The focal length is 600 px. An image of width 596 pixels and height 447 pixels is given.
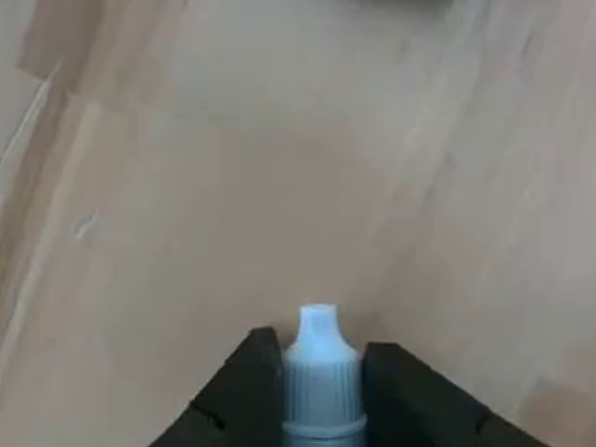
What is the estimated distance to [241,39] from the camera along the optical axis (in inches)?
3.72

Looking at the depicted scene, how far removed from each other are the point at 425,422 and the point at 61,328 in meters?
0.060

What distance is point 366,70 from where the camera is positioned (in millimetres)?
97

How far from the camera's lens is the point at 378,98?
9.8 cm

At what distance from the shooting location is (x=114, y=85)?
9.3cm

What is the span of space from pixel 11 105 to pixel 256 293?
0.049 meters

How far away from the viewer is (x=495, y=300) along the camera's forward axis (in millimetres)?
104

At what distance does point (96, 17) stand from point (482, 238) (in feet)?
0.235

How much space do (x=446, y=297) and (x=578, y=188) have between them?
0.029 m

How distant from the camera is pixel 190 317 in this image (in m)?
0.098

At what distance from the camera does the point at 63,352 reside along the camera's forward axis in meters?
0.096

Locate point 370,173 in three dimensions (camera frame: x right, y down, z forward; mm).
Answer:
(12, -8, 99)

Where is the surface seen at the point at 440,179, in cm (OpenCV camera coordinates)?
(2.4, -0.7, 10.1)

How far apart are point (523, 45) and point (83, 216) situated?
7.6 centimetres

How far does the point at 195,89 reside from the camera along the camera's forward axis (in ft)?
0.310

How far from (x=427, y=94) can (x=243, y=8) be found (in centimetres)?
3.2

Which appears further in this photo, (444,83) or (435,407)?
(444,83)

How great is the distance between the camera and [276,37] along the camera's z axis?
0.095 m

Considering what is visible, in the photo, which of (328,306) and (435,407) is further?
(328,306)

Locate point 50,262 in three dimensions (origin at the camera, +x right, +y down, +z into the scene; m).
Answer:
(-0.040, 0.006, 0.095)
